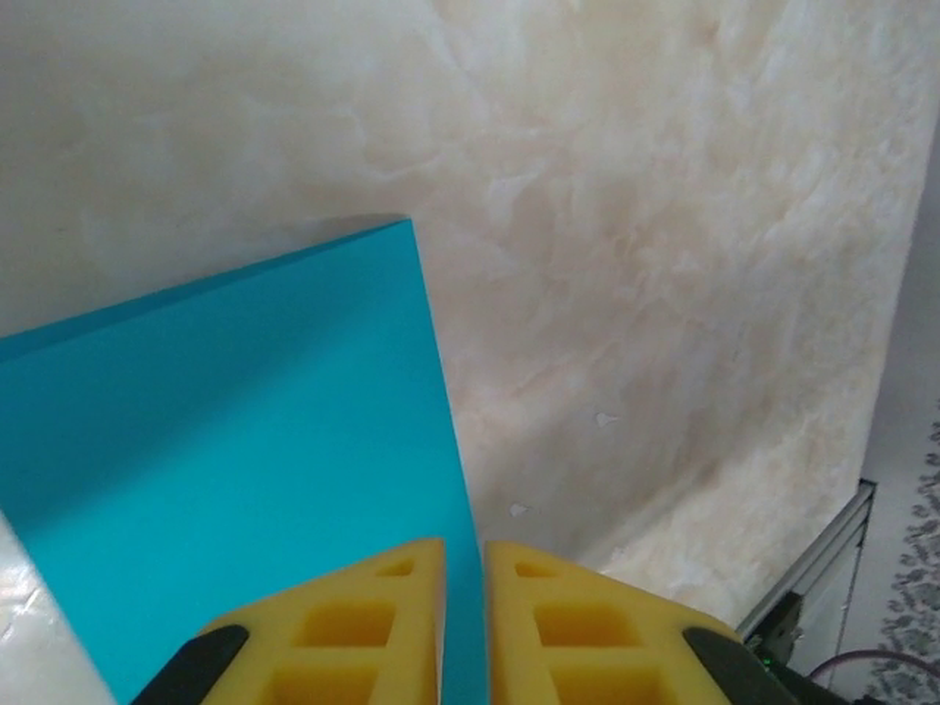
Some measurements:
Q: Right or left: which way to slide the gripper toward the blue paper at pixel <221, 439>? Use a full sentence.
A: In this image, the blue paper at pixel <221, 439> sits on the gripper's left.
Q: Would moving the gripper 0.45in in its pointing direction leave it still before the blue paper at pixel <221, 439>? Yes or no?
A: Yes.
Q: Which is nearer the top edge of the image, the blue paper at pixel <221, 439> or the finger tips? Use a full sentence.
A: The blue paper at pixel <221, 439> is closer to the top edge than the finger tips.
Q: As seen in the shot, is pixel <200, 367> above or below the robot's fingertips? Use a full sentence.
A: In the shot, pixel <200, 367> is above the robot's fingertips.
